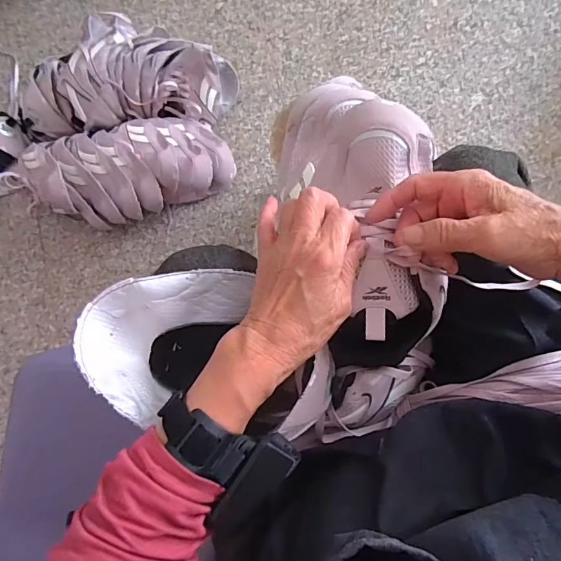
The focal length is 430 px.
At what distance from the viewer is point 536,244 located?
273mm

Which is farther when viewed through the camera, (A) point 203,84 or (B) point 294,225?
(A) point 203,84

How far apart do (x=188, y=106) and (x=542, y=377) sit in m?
0.79

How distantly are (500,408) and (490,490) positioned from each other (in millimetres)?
69

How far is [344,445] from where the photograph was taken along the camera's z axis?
0.37m

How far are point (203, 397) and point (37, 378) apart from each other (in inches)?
17.55

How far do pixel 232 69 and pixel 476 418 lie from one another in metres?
0.85

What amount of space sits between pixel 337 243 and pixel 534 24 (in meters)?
0.89

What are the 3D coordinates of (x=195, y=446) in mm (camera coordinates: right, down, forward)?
(-55, 110, 285)

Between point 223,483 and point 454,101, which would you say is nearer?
point 223,483

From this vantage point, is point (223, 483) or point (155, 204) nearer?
point (223, 483)

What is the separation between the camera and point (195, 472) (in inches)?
11.21

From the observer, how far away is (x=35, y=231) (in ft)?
3.24

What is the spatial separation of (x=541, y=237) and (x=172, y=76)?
797 mm

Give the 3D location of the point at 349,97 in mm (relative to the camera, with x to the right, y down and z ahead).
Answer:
(71, -187, 433)

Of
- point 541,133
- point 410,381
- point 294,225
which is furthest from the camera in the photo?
point 541,133

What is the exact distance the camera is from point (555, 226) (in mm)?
267

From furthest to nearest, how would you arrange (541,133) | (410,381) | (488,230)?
(541,133)
(410,381)
(488,230)

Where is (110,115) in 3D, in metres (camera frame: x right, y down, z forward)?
(-0.338, -0.329, 0.872)

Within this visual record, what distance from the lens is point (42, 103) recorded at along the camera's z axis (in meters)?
0.87

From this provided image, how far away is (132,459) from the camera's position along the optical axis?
29.1 cm

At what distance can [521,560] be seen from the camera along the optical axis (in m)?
0.23

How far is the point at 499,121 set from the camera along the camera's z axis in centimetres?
84.6
